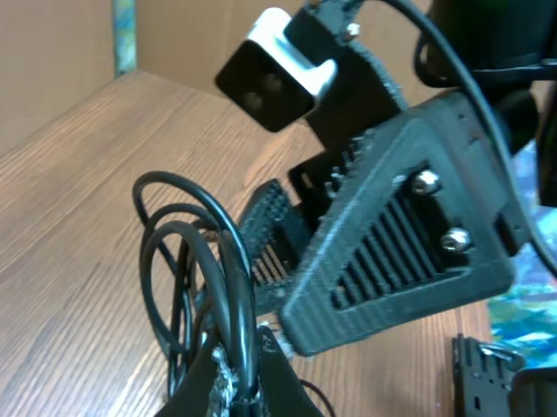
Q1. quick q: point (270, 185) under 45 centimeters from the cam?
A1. Yes.

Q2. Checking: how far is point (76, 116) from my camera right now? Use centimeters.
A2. 69.6 centimeters.

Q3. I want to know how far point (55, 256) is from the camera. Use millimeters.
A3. 483 millimeters.

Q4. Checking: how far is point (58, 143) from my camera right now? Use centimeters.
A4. 63.5 centimeters.

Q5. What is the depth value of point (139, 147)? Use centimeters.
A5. 67.3 centimeters.

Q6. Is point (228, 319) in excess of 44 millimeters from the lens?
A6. Yes.

